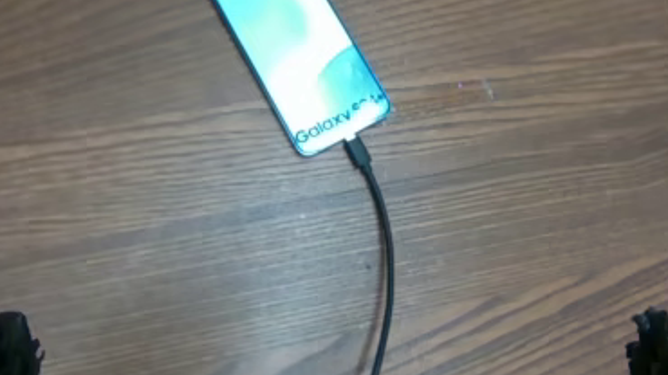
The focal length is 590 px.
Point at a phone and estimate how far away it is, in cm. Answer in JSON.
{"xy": [304, 56], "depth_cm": 41.3}
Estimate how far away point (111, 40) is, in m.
0.40
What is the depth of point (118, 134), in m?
0.39
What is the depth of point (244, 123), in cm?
40.2
